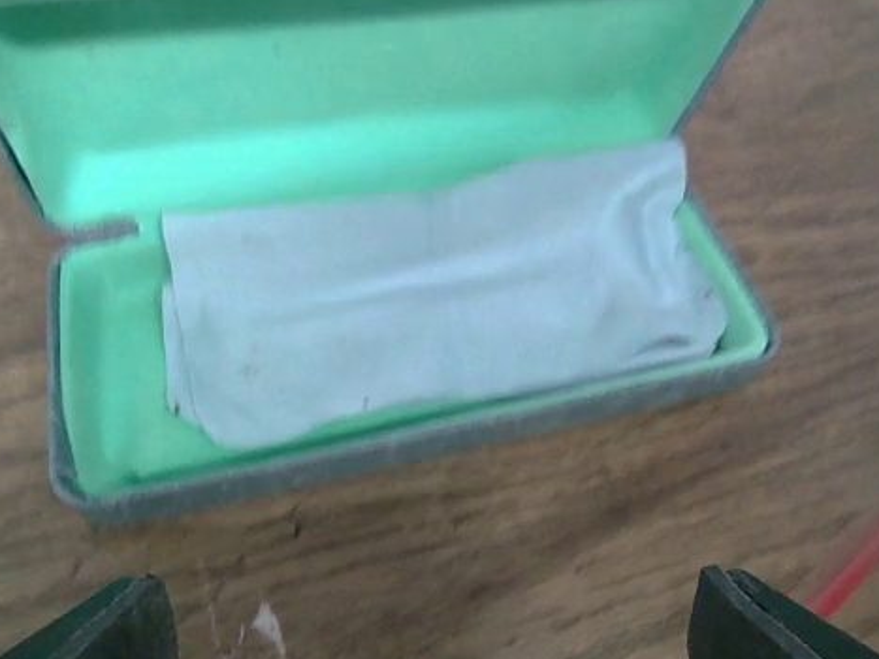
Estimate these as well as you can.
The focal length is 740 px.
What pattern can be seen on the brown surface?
It has streaky, wood-like grain with some darker marks.
Is the blue-grey case near [386, 194] at a distance of less than 8.3 centimeters from the tips of the gripper fingers? Format: JSON
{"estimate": false}
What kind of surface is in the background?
It is a brown surface that looks like wood.
Sideways distance, fingertips to the pale blue cloth near [422, 296] in cm? Format: JSON Positive means right.
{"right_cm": -0.2}
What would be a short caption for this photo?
Folded cloth in an open case
